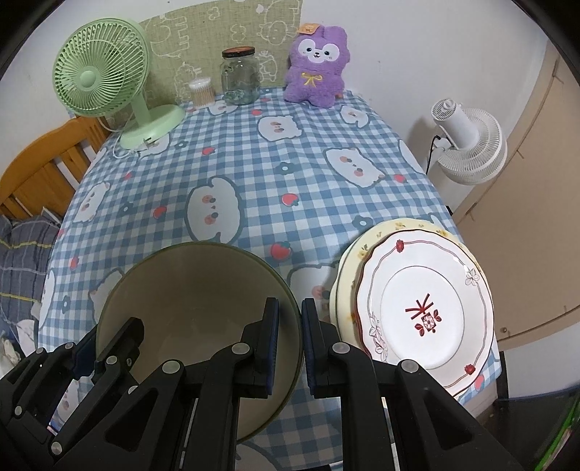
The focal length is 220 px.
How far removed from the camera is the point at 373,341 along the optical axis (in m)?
0.159

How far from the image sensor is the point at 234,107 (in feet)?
1.424

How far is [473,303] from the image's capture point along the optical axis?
0.607 feet

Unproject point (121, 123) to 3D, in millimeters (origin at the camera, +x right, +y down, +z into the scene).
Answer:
(-491, -369, 438)

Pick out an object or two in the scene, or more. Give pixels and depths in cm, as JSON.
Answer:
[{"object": "cream plate", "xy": [366, 250], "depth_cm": 21.3}, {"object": "white plate", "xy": [424, 308], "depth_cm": 20.0}, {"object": "white fan", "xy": [468, 145], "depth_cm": 46.2}, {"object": "olive-green bowl", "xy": [196, 301], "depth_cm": 16.1}]

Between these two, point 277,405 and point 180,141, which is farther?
point 180,141

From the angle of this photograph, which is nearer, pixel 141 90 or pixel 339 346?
pixel 339 346

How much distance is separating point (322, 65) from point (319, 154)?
0.240 meters

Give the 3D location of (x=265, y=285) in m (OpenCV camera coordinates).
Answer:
(-0.014, 0.023, 0.136)

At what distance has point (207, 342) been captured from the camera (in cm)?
15.1

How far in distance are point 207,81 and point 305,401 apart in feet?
1.994

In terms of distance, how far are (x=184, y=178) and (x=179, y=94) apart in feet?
1.143

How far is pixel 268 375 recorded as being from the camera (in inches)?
2.78

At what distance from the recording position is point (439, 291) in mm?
209

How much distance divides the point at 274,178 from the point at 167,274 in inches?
8.66

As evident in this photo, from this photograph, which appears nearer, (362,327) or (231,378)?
(231,378)

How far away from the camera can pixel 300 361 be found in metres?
0.093

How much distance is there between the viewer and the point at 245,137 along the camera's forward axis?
1.216 ft
